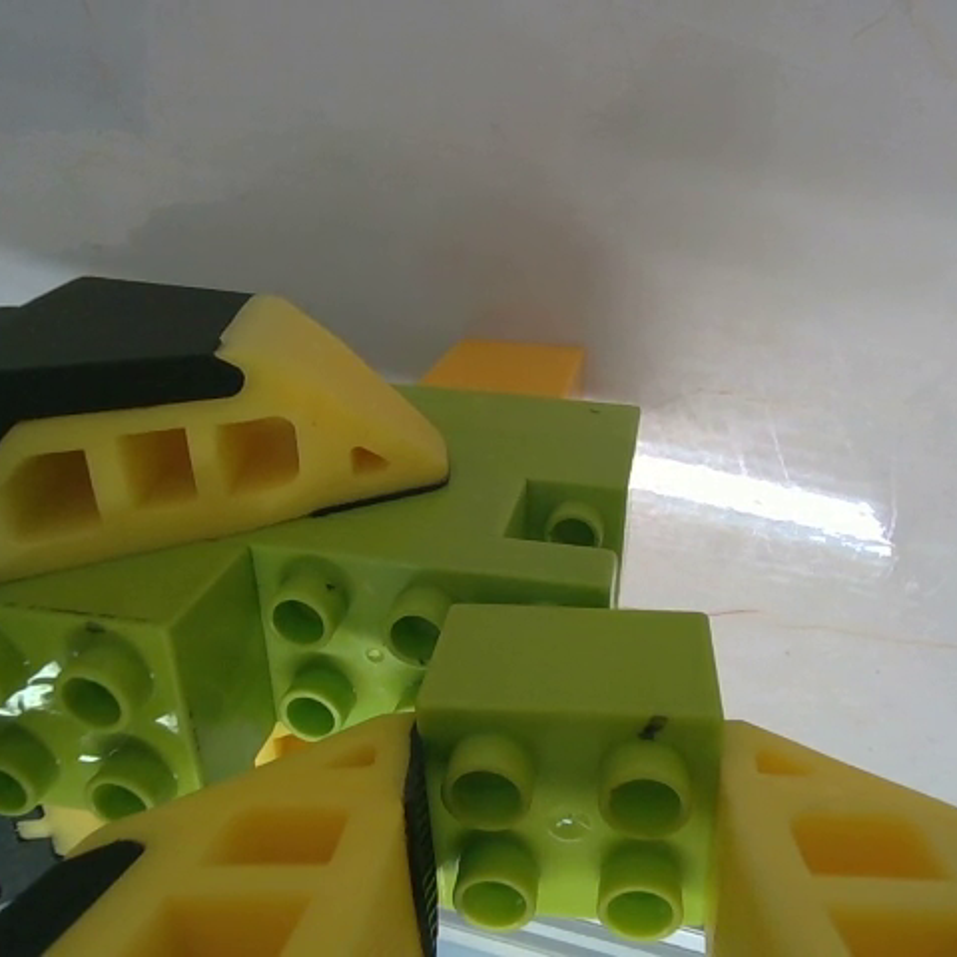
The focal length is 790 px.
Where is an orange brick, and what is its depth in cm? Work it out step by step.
Position in the image: (505, 363)
Edge pixels: (439, 360), (582, 373)
Span in pixels = √((582 − 439)² + (373 − 360)²) = 144 px
True span ≈ 3.4 cm
Depth = focal length × true span ÷ span in pixels = 790 × 3.4 ÷ 144 = 18.7 cm
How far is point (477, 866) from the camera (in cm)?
8.4
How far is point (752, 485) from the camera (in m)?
0.201
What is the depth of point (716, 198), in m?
0.174
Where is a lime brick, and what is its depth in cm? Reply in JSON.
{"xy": [571, 698], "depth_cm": 8.1}
